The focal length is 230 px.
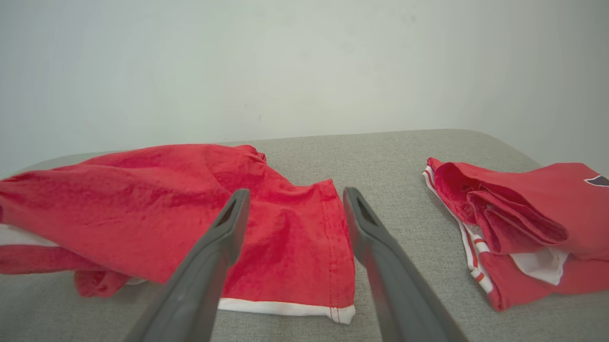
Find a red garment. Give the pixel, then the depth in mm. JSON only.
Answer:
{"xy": [190, 213], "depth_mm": 208}

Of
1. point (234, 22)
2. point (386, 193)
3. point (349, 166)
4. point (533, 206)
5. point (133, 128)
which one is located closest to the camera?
point (533, 206)

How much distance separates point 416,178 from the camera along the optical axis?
0.303 meters

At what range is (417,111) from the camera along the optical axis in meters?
0.619

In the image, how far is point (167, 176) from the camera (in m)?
0.215

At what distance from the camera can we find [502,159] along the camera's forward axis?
0.352 metres

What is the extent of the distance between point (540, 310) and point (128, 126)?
0.903 meters

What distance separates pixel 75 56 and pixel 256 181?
0.709 meters

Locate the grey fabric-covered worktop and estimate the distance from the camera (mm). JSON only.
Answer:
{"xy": [395, 162], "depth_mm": 343}

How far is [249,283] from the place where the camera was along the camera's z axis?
198mm

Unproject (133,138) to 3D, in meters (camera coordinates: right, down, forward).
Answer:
(-0.513, -0.153, 0.686)

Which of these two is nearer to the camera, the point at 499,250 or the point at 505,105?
the point at 499,250

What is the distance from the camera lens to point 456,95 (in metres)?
0.593

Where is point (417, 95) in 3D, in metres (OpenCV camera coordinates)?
(0.294, -0.245, 0.597)

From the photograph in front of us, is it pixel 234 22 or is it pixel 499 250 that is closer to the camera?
pixel 499 250

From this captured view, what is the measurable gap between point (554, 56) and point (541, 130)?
0.200 m

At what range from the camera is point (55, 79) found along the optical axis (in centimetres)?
59.8

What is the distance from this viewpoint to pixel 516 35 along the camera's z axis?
51.2 cm

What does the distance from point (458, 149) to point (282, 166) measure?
0.949ft
